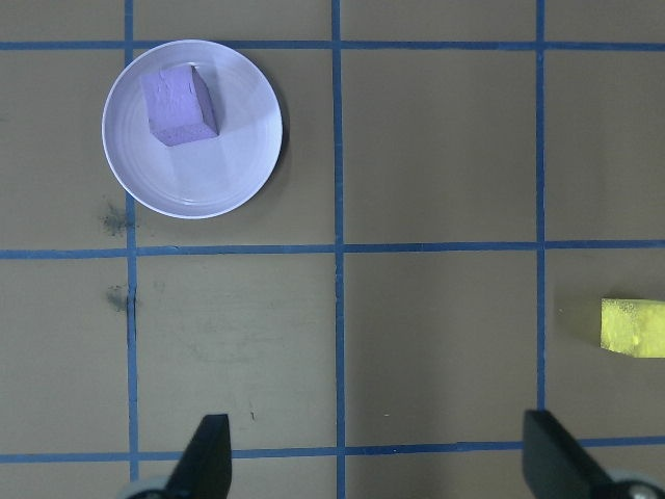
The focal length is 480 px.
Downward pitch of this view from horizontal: 89°
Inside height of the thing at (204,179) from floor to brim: 2.2 cm
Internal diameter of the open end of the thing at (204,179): 18.5 cm
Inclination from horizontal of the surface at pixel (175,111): 1°
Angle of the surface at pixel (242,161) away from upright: 85°
